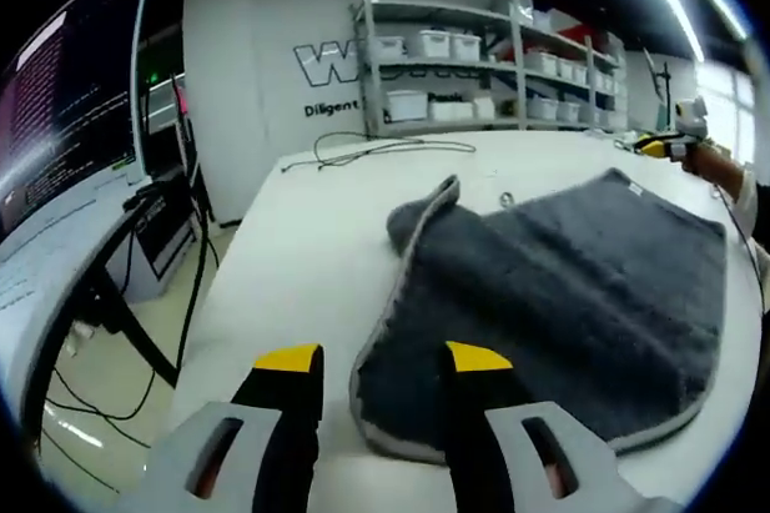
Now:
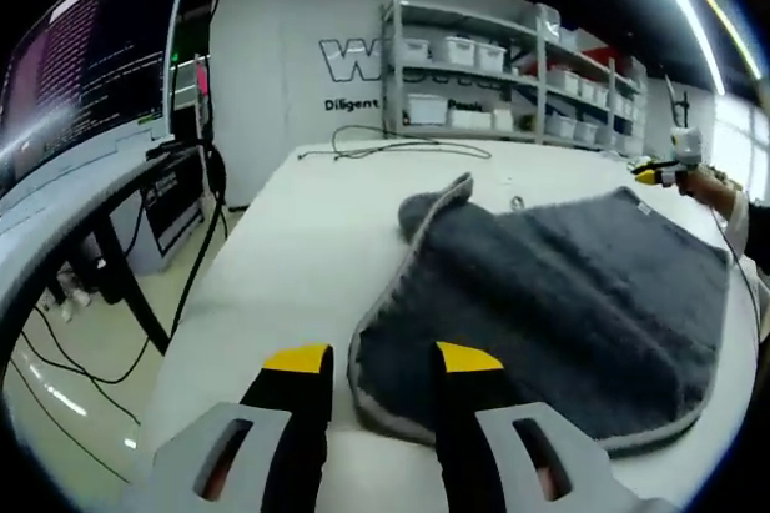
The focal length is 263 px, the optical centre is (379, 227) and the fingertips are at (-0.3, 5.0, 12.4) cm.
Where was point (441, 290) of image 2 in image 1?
[432, 303]
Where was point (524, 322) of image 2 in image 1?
[516, 329]
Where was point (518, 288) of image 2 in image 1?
[510, 295]
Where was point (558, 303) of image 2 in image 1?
[552, 307]
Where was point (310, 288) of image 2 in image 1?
[304, 315]
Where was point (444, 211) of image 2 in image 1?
[433, 220]
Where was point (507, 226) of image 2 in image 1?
[497, 227]
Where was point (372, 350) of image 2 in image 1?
[371, 384]
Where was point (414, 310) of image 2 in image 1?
[409, 329]
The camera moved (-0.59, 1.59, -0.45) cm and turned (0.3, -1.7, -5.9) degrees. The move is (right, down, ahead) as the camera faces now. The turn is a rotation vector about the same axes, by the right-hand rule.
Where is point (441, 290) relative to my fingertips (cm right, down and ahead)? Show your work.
In image 1: (432, 303)
Lens distortion: too large to triangulate
Estimated depth ~ 18.4 cm
Right of the camera ~ 4.5 cm
Down from the camera ~ 4.6 cm
From the fingertips = (right, down, depth) - fingertips = (4.5, 4.6, 18.4) - (-0.3, 5.0, 12.4) = (4.8, -0.4, 6.0) cm
Between the fingers? no
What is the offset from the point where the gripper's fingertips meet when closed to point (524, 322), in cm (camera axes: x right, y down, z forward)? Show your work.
In image 1: (516, 329)
Lens distortion: too large to triangulate
Estimated depth ~ 14.2 cm
Right of the camera ~ 9.3 cm
Down from the camera ~ 6.1 cm
From the fingertips = (right, down, depth) - fingertips = (9.3, 6.1, 14.2) - (-0.3, 5.0, 12.4) = (9.6, 1.1, 1.8) cm
Between the fingers? no
